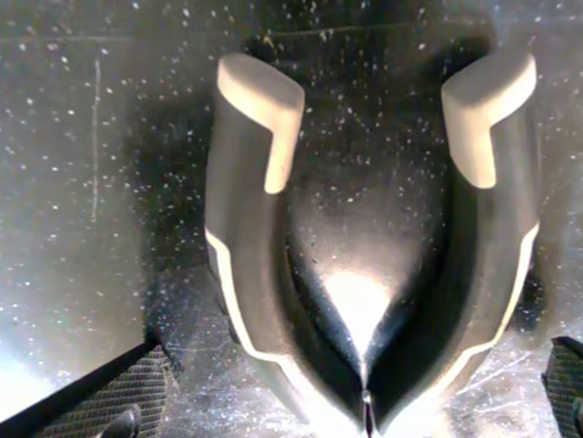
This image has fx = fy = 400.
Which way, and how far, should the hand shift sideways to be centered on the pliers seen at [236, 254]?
1.7 centimeters left
